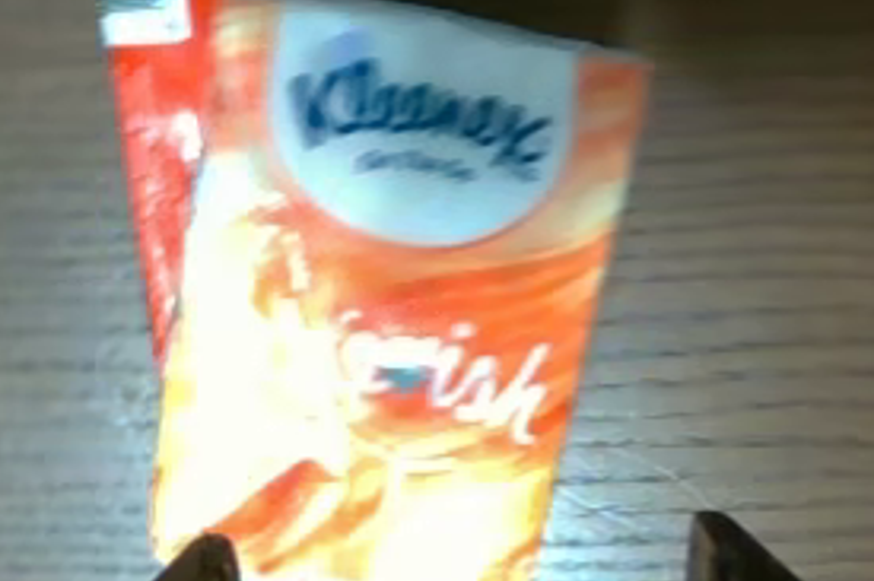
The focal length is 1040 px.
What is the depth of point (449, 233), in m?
0.112
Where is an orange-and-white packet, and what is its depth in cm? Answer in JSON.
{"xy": [411, 188], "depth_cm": 11.1}
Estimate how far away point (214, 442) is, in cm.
12.0
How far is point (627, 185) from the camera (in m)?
0.151
